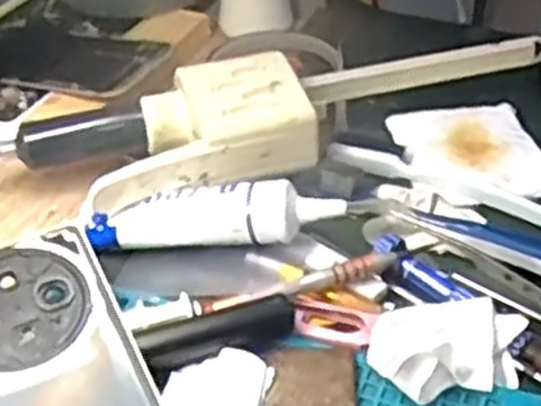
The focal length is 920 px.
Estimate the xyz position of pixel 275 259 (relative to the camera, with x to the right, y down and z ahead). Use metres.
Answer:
(0.002, 0.026, 0.427)

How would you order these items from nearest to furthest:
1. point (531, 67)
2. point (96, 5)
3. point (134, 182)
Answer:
point (134, 182) → point (531, 67) → point (96, 5)

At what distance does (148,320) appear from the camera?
38.1cm

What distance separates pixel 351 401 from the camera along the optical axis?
0.362 meters

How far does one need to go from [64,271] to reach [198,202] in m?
0.078

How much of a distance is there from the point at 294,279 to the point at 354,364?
0.054 meters

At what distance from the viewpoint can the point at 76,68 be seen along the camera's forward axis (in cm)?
57.3

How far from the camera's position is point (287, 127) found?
1.481 ft

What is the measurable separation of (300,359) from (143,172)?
0.122 metres

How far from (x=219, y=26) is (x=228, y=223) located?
0.799 feet

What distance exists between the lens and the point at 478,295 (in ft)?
1.314

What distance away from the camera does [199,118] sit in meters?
0.459

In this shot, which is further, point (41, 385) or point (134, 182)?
point (134, 182)

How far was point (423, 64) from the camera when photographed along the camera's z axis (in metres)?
0.519

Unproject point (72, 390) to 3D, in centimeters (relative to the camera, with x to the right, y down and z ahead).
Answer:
(-7.5, 7.1, 34.7)

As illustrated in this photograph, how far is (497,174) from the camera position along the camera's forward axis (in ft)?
1.584

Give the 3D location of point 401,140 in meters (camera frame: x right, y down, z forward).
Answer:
(0.072, -0.034, 0.502)

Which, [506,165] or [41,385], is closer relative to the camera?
[41,385]

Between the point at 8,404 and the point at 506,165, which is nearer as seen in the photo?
the point at 8,404

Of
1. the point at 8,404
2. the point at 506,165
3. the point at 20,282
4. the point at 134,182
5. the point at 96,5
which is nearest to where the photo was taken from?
the point at 8,404

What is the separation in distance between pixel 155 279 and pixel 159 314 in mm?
44

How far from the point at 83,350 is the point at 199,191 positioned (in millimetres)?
107

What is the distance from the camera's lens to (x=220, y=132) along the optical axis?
44.9 cm
